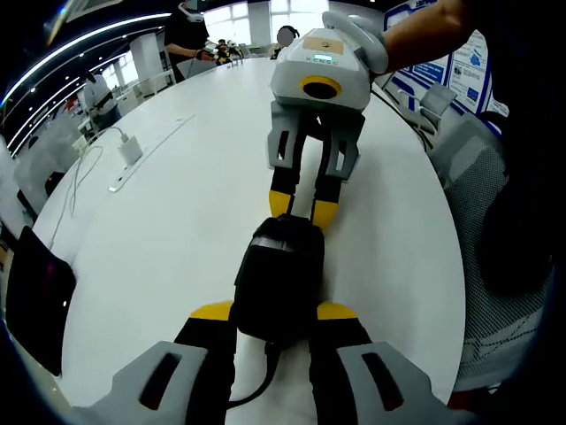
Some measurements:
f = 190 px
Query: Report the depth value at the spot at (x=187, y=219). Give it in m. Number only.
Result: 0.222
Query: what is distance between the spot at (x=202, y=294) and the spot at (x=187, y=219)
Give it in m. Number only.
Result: 0.101
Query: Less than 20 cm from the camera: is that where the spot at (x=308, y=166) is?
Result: no
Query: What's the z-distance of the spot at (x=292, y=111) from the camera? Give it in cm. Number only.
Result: 14.8
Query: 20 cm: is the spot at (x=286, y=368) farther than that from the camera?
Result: no
